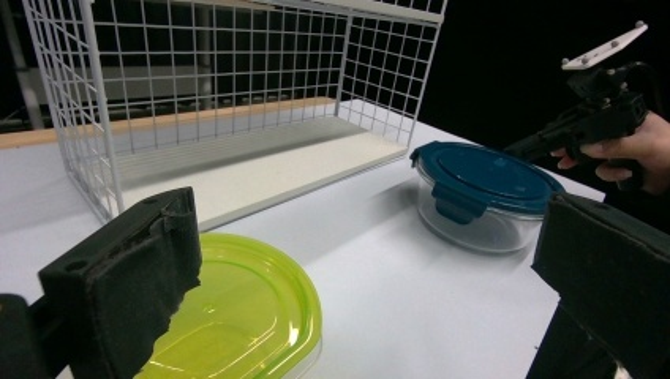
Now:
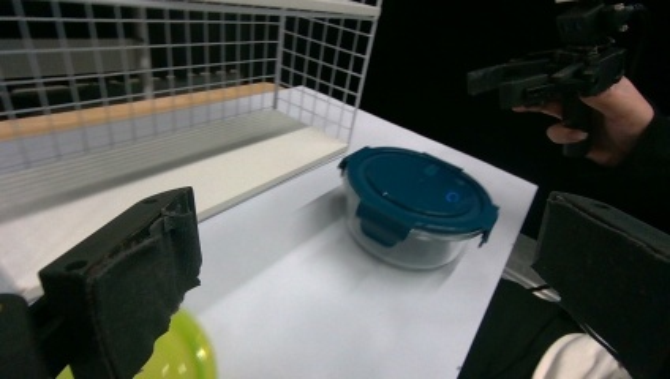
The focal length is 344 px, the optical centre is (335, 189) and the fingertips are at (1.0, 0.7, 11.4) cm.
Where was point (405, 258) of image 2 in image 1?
[477, 241]
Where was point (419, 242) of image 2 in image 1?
[494, 221]
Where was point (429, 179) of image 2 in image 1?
[499, 168]
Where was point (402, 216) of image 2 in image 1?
[477, 195]
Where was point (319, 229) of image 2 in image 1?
[391, 215]
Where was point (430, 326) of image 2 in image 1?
[505, 304]
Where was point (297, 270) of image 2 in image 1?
[372, 247]
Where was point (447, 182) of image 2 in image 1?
[518, 172]
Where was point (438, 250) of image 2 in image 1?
[512, 232]
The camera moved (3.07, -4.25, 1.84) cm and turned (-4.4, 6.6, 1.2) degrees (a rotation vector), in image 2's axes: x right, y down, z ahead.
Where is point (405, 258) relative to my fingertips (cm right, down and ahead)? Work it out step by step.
Match in image 1: (477, 241)
Lens distortion: small
Corrected for the turn = (477, 241) rotated by (4.4, -6.6, -1.2) degrees = (432, 210)
Shift in y = 210 - 258 = -48 px
Pixels from centre = 210 - 189 = 21 px
Depth = (focal length * move down - pixels from centre * move ahead) / shift = (344 * (-4.25) - 21 * 1.84) / (-48) = (-1462 - 38.64) / (-48) = -1500.64 / (-48) = 31.3 cm
Right of the camera = (x - centre x) * depth / focal length = (405 - 335) * 31.3 / 344 = 6.4 cm
Down from the camera = (y - centre y) * depth / focal length = (258 - 189) * 31.3 / 344 = 6.3 cm
From the fingertips = (right, down, depth) - fingertips = (6.4, 6.3, 31.3) - (1.0, 0.7, 11.4) = (5.4, 5.6, 19.9) cm
Between the fingers? no
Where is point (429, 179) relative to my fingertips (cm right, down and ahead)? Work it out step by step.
Match in image 1: (499, 168)
Lens distortion: small
Corrected for the turn = (499, 168) rotated by (4.4, -6.6, -1.2) degrees = (453, 140)
Shift in y = 140 - 179 = -39 px
Pixels from centre = 140 - 189 = -49 px
Depth = (focal length * move down - pixels from centre * move ahead) / shift = (344 * (-4.25) - (-49) * 1.84) / (-39) = (-1462 - (-90.16)) / (-39) = -1371.84 / (-39) = 35.2 cm
Right of the camera = (x - centre x) * depth / focal length = (429 - 335) * 35.2 / 344 = 9.6 cm
Down from the camera = (y - centre y) * depth / focal length = (179 - 189) * 35.2 / 344 = -1.0 cm
From the fingertips = (right, down, depth) - fingertips = (9.6, -1.0, 35.2) - (1.0, 0.7, 11.4) = (8.6, -1.7, 23.8) cm
Between the fingers? no
